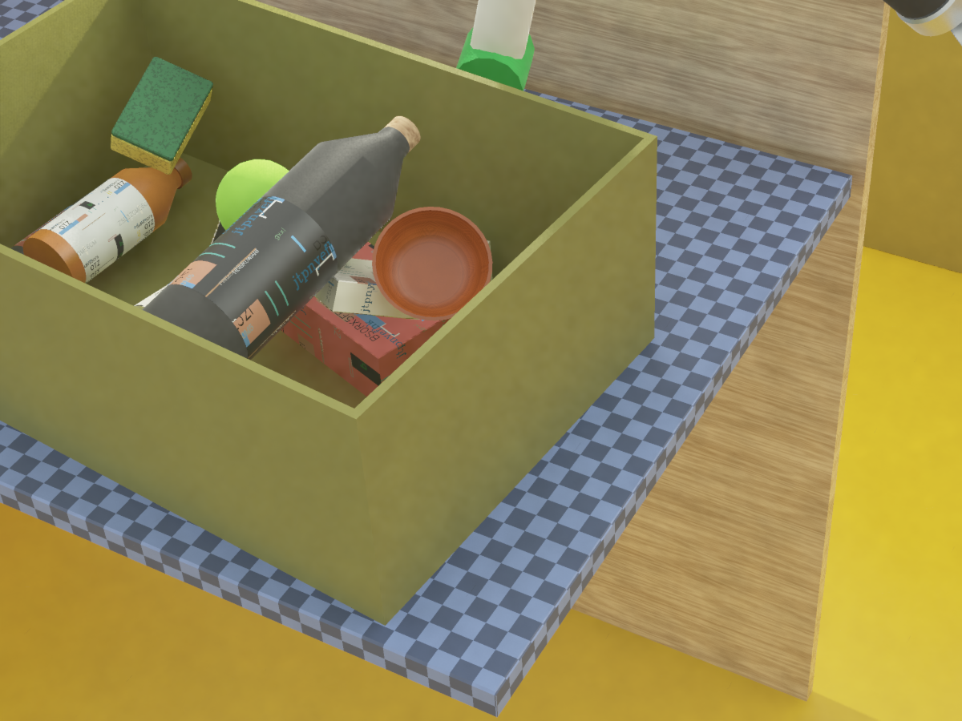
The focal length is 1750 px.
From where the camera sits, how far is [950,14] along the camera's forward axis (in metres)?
1.458

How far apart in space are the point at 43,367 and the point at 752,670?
1.234 m

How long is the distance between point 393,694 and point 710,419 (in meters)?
0.619

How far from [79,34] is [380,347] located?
1.530 feet

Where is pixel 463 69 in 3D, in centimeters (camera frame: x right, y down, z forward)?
(-1.6, -26.7, 160.2)

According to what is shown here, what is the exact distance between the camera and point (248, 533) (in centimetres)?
139.5

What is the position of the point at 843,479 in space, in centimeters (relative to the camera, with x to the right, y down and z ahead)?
(54.7, 17.9, 263.2)

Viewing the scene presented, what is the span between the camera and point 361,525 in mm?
1282

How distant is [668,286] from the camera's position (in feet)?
5.378

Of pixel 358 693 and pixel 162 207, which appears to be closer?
pixel 162 207

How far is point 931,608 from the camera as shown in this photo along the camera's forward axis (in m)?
2.437

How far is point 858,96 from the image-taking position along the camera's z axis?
170.8 cm

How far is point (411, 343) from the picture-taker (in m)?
1.507

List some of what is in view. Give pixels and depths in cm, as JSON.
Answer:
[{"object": "bottle", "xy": [289, 242], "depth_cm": 138.9}]

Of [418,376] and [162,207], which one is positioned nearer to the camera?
[418,376]

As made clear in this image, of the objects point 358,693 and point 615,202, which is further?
point 358,693

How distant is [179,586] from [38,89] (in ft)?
3.470

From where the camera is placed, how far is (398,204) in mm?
1680
